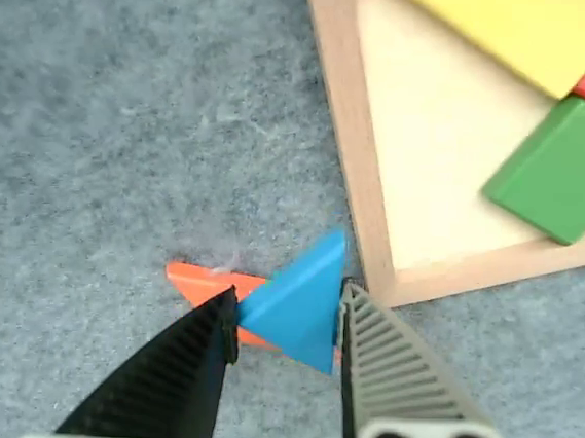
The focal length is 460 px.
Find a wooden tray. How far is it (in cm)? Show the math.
Pixel: (431, 115)
Edge pixels: (340, 150), (552, 103)
Size in pixels = sqrt((552 - 340)^2 + (150 - 103)^2) = 217 px
Physical size: about 6.1 cm
Depth = focal length * physical size / size in pixels = 460 * 6.1 / 217 = 12.9 cm
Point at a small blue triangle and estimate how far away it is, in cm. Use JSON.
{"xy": [291, 311], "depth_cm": 12.0}
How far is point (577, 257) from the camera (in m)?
0.152
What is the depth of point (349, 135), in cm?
12.7
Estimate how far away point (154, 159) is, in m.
0.140
